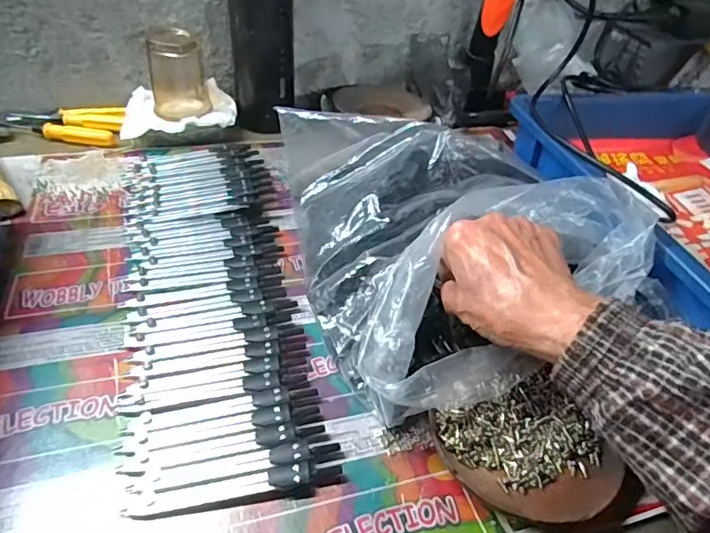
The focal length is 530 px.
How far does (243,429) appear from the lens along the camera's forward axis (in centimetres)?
31.9

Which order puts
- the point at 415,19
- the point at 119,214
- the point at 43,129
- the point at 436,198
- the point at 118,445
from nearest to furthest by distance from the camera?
the point at 118,445 < the point at 436,198 < the point at 119,214 < the point at 43,129 < the point at 415,19

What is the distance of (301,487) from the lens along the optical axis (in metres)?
0.29

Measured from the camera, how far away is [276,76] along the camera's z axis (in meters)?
0.56

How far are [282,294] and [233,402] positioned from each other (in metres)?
0.10

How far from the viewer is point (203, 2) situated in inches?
22.13

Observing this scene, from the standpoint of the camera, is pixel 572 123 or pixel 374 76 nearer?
pixel 572 123

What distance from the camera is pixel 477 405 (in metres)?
0.33

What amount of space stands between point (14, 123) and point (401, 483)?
1.725ft

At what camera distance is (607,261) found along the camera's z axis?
0.38 m

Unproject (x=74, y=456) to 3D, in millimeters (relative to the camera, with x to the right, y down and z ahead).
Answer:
(-160, 108, 307)

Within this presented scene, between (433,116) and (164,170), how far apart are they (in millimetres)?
314

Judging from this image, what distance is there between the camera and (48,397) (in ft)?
1.09

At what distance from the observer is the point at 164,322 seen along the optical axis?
377 millimetres

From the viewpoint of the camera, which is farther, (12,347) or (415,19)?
(415,19)

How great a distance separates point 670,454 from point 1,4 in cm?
64.5

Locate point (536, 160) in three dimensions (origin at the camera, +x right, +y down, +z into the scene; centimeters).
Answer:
(18.2, -10.6, 52.2)

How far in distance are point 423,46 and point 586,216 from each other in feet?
1.22

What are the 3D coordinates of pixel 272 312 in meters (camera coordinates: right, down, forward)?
(-0.060, 0.034, 0.389)

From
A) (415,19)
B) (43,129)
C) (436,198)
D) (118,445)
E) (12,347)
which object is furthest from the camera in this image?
(415,19)

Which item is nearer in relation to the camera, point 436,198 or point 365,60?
point 436,198

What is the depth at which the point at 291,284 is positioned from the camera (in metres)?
0.42

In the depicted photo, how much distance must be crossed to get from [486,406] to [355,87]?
47.1cm
